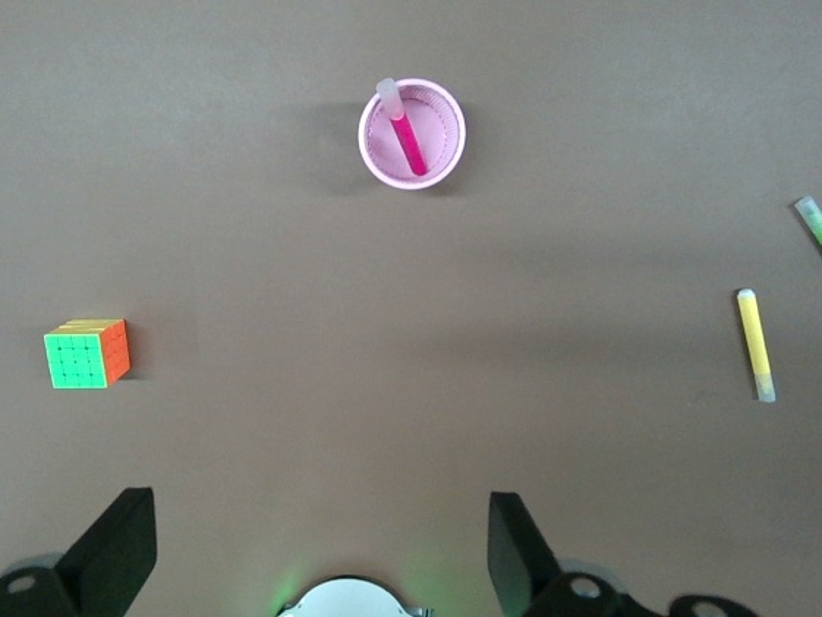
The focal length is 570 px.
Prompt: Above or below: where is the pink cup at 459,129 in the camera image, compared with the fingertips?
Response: above

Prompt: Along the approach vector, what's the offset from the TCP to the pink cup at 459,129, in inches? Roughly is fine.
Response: 13 in

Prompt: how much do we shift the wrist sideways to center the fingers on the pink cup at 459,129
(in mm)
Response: 96 mm to the right

